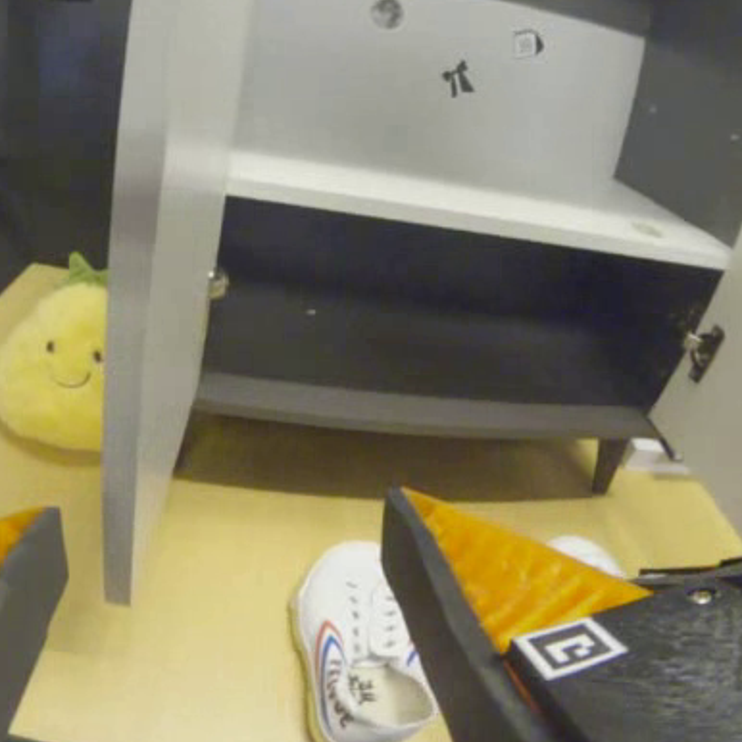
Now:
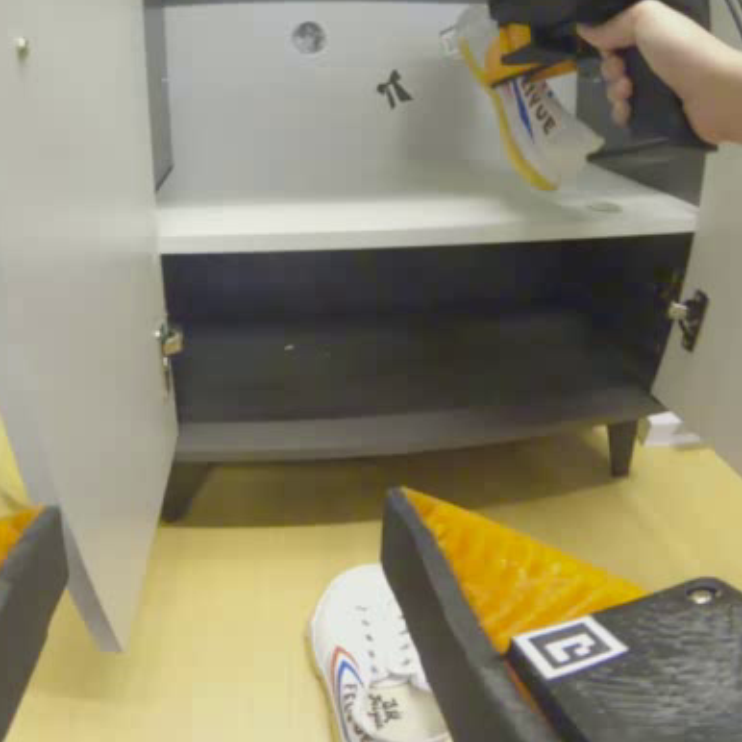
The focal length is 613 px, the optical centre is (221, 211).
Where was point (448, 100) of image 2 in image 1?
[507, 99]
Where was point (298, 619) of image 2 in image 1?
[285, 589]
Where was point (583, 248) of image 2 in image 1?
[617, 265]
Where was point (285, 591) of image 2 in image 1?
[273, 557]
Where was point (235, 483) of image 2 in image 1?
[233, 441]
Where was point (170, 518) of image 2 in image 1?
[177, 467]
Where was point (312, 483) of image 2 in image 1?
[305, 452]
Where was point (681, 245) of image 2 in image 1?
[709, 280]
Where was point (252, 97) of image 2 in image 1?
[322, 61]
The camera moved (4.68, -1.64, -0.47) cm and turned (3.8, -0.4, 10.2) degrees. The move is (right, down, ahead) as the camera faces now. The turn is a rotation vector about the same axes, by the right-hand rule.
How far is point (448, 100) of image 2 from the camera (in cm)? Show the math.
Match in image 1: (507, 99)
Lens distortion: too large to triangulate
Depth ≈ 60.4 cm
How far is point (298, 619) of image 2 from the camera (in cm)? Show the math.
Match in image 1: (285, 589)
Lens distortion: too large to triangulate
Depth ≈ 37.3 cm
